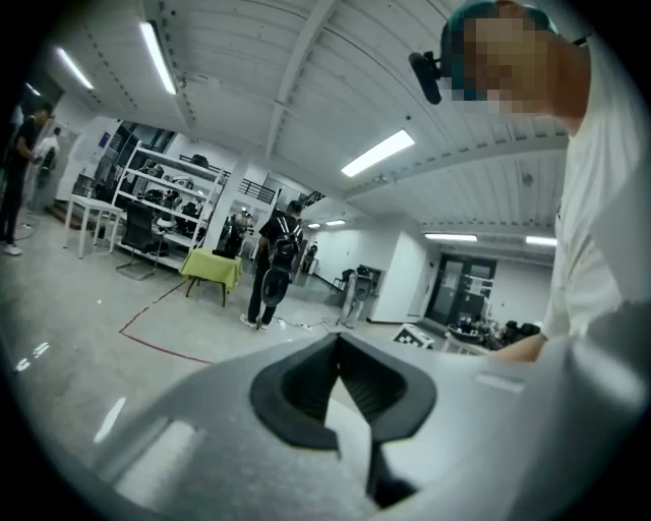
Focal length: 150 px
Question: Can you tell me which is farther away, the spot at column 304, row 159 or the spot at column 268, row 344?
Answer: I'd go with the spot at column 304, row 159.

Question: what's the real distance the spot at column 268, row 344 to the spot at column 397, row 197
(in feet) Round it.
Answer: About 16 feet.

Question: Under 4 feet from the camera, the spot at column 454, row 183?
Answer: No

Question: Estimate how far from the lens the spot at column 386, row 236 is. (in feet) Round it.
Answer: Its depth is about 18 feet.

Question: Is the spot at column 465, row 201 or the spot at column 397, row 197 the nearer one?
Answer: Going with the spot at column 465, row 201.

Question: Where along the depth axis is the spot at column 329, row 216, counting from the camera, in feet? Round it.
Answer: That's 25 feet.

